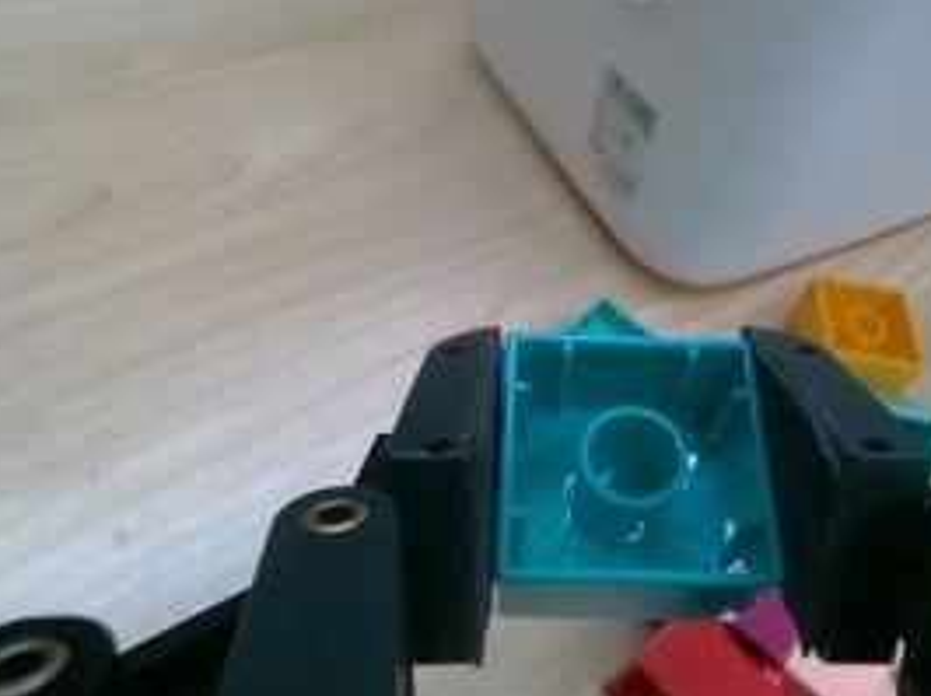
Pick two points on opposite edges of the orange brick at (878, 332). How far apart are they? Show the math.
Physical size ≈ 4.2 cm
Edges: (809, 282), (922, 364)
Apparent size = √((922 − 809)² + (364 − 282)²) = 140 px
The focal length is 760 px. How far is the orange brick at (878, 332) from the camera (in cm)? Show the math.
Depth = focal length × physical size ÷ apparent size = 760 × 4.2 ÷ 140 = 22.8 cm
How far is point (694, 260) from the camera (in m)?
0.238
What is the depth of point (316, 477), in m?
0.199
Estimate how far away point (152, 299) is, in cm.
22.0
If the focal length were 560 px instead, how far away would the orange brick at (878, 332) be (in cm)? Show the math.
Depth = focal length × physical size ÷ apparent size = 560 × 4.2 ÷ 140 = 16.8 cm
